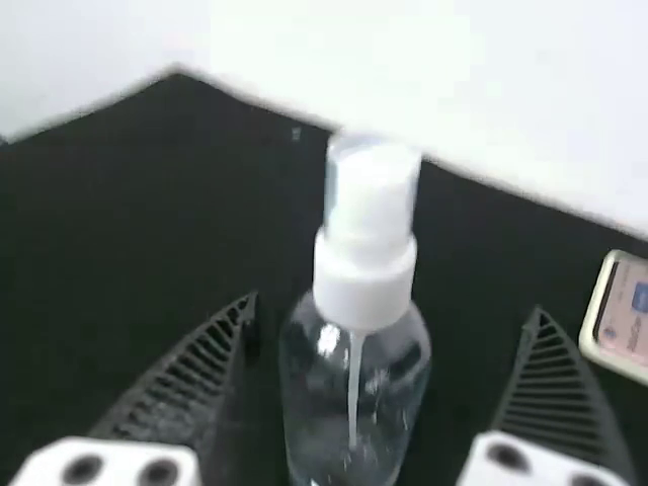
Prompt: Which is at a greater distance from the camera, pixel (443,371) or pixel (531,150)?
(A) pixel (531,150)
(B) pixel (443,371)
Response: (A) pixel (531,150)

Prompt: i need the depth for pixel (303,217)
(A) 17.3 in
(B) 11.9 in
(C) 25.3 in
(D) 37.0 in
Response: (B) 11.9 in

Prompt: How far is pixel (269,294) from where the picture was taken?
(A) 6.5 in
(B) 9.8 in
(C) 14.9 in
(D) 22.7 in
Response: (B) 9.8 in

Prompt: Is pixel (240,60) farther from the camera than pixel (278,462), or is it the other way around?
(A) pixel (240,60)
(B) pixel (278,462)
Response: (A) pixel (240,60)

